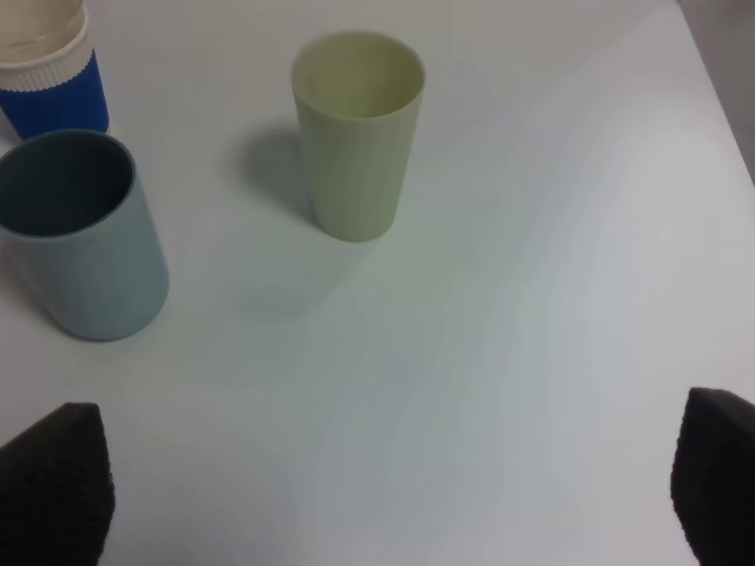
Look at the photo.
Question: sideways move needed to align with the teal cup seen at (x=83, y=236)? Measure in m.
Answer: left 0.133

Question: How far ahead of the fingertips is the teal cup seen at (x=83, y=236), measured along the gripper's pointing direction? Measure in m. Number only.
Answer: 0.204

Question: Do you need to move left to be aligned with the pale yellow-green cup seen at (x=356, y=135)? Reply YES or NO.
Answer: YES

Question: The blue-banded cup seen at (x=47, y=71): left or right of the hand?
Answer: left

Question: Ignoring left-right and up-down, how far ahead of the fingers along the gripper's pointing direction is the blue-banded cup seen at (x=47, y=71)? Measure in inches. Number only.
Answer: 13.0

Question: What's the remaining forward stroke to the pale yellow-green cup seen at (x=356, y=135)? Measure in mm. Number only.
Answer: 262

